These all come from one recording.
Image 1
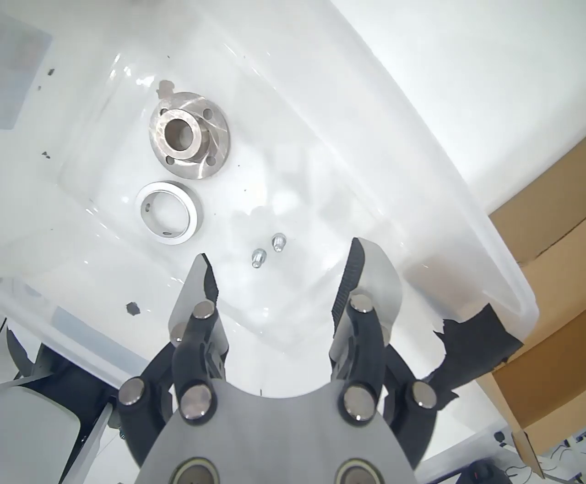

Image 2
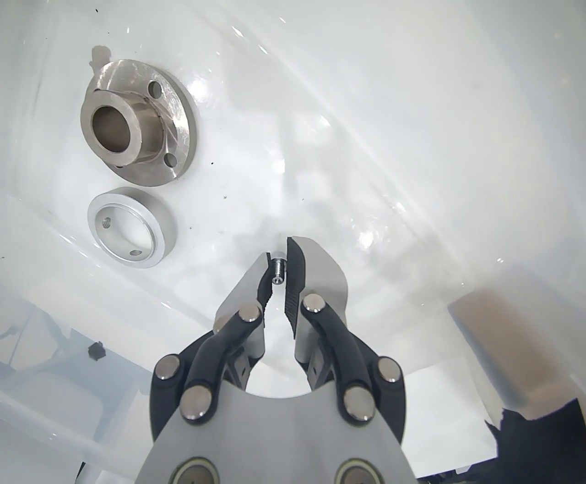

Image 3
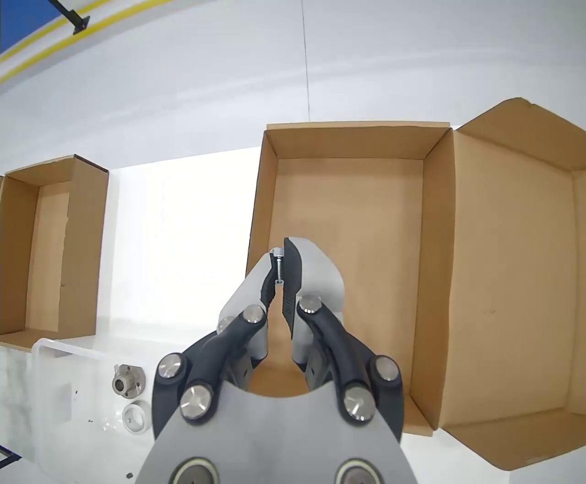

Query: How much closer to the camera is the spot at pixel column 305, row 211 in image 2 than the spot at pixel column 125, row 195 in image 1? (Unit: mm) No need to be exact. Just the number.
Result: 54
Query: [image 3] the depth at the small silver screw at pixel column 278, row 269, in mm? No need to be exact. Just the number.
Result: 124
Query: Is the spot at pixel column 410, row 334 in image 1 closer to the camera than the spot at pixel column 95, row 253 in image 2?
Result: Nope
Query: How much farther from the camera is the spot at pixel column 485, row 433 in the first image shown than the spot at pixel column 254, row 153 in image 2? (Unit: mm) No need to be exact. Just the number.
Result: 181
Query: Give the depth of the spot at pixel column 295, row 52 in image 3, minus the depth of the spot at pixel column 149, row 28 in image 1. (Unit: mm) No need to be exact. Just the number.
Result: 938
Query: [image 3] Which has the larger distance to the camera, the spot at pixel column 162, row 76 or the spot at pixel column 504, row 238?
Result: spot at pixel column 162, row 76
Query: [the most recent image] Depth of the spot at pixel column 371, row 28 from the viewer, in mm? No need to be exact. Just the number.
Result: 1006
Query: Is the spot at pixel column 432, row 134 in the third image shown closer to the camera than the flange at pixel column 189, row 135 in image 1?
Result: Nope
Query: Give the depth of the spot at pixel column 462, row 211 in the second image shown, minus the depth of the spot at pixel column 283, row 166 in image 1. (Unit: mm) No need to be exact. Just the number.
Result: -56
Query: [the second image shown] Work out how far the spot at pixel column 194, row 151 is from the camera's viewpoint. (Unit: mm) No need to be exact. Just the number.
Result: 123
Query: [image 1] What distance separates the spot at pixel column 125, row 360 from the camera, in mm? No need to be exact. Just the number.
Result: 249
